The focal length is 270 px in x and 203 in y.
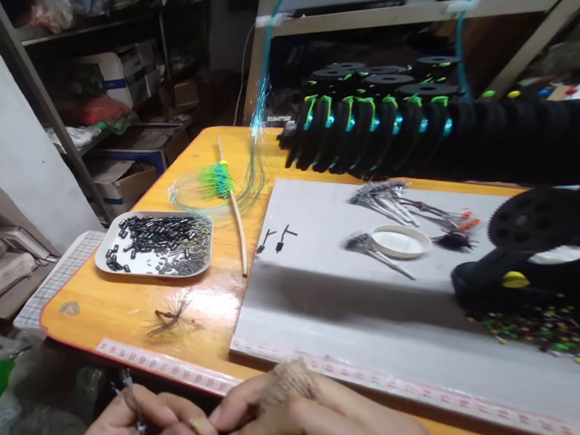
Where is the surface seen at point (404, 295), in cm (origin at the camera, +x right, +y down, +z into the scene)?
(9.8, 9.7, 31.5)

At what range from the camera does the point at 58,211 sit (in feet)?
2.263

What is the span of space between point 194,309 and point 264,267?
0.307 feet

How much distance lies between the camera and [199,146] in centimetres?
56.7

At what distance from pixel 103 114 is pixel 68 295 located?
105.8 cm

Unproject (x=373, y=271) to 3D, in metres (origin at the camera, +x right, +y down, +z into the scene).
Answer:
(0.078, 0.073, 0.333)

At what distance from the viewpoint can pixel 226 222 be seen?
383 millimetres

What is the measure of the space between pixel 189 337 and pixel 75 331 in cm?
11.2

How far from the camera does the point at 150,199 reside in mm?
384

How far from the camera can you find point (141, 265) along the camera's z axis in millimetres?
278

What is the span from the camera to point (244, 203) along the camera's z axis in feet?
1.394

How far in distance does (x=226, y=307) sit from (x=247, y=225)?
0.482 ft

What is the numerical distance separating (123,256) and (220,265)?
0.118m

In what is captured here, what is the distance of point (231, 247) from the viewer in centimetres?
34.1

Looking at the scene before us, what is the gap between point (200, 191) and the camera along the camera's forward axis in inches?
16.82

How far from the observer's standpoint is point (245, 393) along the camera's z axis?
142 mm

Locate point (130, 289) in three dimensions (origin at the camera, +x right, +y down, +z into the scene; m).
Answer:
(-0.158, 0.103, 0.250)

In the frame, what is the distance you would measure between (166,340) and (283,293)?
0.126 metres
